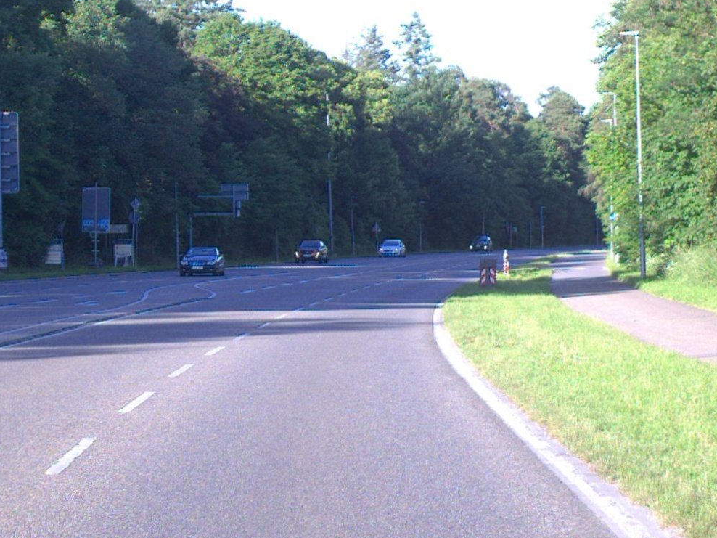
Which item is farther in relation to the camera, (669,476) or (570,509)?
(669,476)

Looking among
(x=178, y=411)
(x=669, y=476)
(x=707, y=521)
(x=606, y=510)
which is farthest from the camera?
(x=178, y=411)

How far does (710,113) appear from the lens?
70533mm

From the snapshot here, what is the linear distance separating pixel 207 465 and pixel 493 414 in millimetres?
5785

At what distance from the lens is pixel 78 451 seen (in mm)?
17819

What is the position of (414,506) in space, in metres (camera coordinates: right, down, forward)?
(0.32, 1.36, 14.35)

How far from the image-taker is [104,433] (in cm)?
1949

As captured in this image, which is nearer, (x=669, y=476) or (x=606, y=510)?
(x=606, y=510)

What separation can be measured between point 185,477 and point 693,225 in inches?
2546

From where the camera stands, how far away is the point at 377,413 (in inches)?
870

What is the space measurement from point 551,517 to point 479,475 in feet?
7.95

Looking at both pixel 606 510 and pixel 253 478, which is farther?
pixel 253 478

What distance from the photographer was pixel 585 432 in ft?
63.2

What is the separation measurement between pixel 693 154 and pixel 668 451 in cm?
6016

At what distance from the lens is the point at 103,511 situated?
45.9 feet

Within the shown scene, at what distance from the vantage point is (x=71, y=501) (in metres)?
14.4

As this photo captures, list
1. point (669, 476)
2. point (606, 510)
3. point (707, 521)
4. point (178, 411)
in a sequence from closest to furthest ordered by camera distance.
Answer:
point (707, 521) → point (606, 510) → point (669, 476) → point (178, 411)

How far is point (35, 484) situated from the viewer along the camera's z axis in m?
15.4

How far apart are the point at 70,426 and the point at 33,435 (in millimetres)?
978

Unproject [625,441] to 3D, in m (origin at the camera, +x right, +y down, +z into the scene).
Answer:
(1.96, 1.26, 18.33)

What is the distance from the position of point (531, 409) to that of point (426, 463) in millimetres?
5979

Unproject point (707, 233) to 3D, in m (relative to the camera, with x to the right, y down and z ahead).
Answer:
(10.99, -1.12, 78.38)

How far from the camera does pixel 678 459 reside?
17.4 metres
